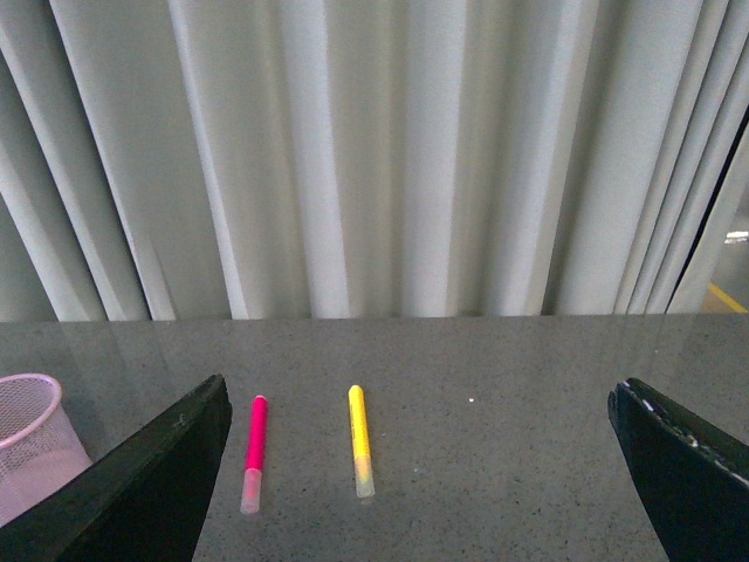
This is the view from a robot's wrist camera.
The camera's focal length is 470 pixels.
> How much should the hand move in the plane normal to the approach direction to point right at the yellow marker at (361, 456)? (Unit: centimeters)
Move 2.2 centimeters to the left and 28.7 centimeters down.
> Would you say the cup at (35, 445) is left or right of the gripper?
That's left.
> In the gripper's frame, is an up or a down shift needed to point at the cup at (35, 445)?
In the gripper's own frame, pointing straight at the cup at (35, 445) requires the gripper to move down.
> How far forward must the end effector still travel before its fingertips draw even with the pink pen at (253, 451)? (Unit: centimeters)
Something like 22.6 centimeters.
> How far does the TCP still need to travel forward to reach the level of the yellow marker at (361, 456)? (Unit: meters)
Close to 0.223 meters.
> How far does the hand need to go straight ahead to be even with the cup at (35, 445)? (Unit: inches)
Estimated 6.4 inches.
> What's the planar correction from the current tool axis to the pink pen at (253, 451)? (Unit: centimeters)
In the gripper's frame, pointing the fingers straight at the pink pen at (253, 451) calls for a shift of 12.4 centimeters to the left and 28.5 centimeters down.
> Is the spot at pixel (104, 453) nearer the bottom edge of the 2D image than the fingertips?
Yes.
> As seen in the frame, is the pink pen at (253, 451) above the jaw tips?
No.
